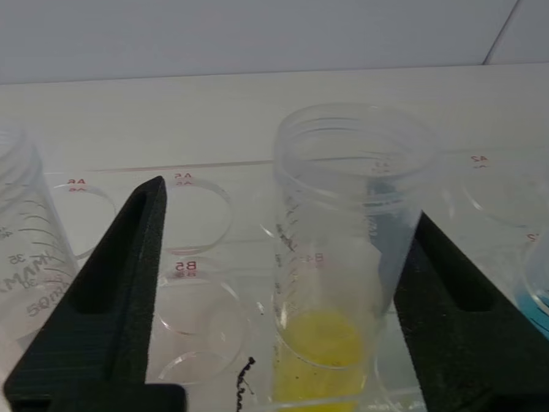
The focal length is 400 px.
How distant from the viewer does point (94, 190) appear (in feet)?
0.721

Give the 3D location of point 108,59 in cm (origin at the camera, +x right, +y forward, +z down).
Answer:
(-12.0, 27.5, -10.6)

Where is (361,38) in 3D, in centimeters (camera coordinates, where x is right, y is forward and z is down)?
(6.3, 29.6, -12.2)

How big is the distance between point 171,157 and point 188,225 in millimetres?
54

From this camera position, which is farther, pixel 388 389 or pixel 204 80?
pixel 204 80

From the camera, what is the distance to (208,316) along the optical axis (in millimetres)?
176

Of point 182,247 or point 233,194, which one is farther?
point 233,194

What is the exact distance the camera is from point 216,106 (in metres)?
0.273

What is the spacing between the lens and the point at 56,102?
26.1cm

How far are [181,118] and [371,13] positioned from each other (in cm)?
15.1

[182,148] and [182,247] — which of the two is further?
[182,148]

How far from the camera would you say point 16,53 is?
259 millimetres

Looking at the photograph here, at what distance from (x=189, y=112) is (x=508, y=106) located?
0.229m

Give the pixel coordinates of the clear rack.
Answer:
[197, 233]

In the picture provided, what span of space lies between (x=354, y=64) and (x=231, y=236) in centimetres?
18.4

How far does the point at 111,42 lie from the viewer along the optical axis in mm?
266

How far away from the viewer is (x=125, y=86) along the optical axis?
0.278m

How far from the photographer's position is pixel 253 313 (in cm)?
17.9
